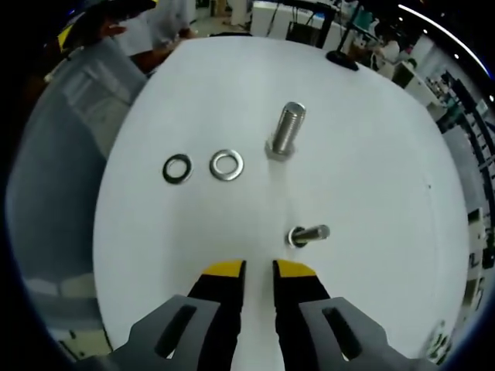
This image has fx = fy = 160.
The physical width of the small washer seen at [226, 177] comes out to 3.5 centimeters.
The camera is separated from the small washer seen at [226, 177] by 16.2 centimeters.
